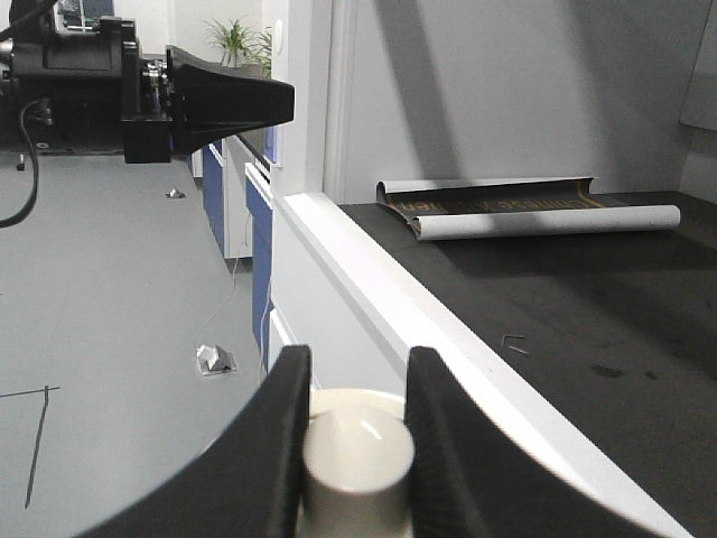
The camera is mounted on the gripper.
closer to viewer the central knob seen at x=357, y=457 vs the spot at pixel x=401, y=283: The central knob seen at x=357, y=457.
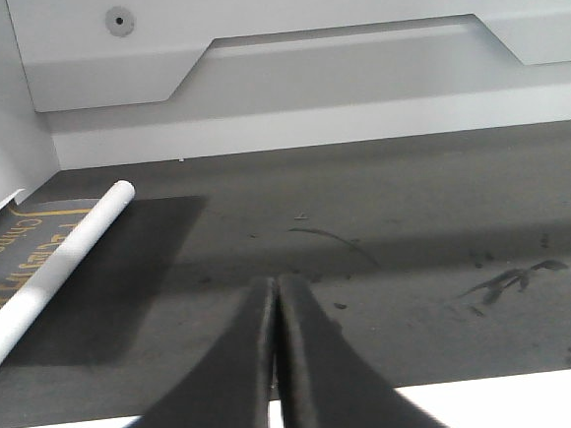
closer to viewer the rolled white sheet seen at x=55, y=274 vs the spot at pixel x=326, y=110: The rolled white sheet seen at x=55, y=274.
